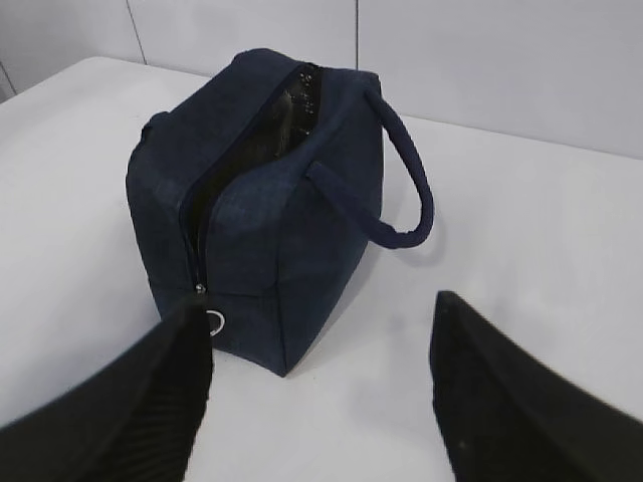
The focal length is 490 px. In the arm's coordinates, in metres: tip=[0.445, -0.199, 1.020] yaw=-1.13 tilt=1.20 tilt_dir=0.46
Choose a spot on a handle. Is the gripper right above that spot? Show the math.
Handle: at (329, 183)
Spot straight below the gripper: below the picture
Gap right in the picture ≈ 0.005 m
Gap up in the picture ≈ 0.170 m
Picture right, in the arm's axes = (cos(yaw), sin(yaw)) = (cos(-1.13), sin(-1.13)) = (0.427, -0.904)
Picture up, in the arm's axes = (-sin(yaw), cos(yaw)) = (0.904, 0.427)
Move = gap right × picture right + gap up × picture up = 0.005 × (0.427, -0.904) + 0.170 × (0.904, 0.427) = (0.156, 0.068) m
Goal = tip + move = (0.445, -0.199) + (0.156, 0.068) = (0.601, -0.131) m
Distance to move = √(0.156² + 0.068²) = 0.170 m
Lined up (within 0.02 m)? 0.170 ≥ 0.02, so no
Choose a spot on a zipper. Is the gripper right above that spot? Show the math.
Zipper: at (199, 233)
Spot straight below the gripper: below the picture
Gap right in the picture ≈ -0.080 m
Gap up in the picture ≈ 0.156 m
Picture right, in the arm's axes = (cos(yaw), sin(yaw)) = (cos(-1.13), sin(-1.13)) = (0.427, -0.904)
Picture up, in the arm's axes = (-sin(yaw), cos(yaw)) = (0.904, 0.427)
Move = gap right × picture right + gap up × picture up = -0.080 × (0.427, -0.904) + 0.156 × (0.904, 0.427) = (0.107, 0.139) m
Goal = tip + move = (0.445, -0.199) + (0.107, 0.139) = (0.552, -0.060) m
Distance to move = √(0.107² + 0.139²) = 0.175 m
Lined up (within 0.02 m)? 0.175 ≥ 0.02, so no
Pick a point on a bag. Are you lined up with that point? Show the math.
Bag: at (255, 180)
Spot straight below the gripper: below the picture
Gap right in the picture ≈ -0.041 m
Gap up in the picture ≈ 0.172 m
Picture right, in the arm's axes = (cos(yaw), sin(yaw)) = (cos(-1.13), sin(-1.13)) = (0.427, -0.904)
Picture up, in the arm's axes = (-sin(yaw), cos(yaw)) = (0.904, 0.427)
Move = gap right × picture right + gap up × picture up = -0.041 × (0.427, -0.904) + 0.172 × (0.904, 0.427) = (0.138, 0.111) m
Goal = tip + move = (0.445, -0.199) + (0.138, 0.111) = (0.583, -0.088) m
Distance to move = √(0.138² + 0.111²) = 0.177 m
Lined up (within 0.02 m)? 0.177 ≥ 0.02, so no
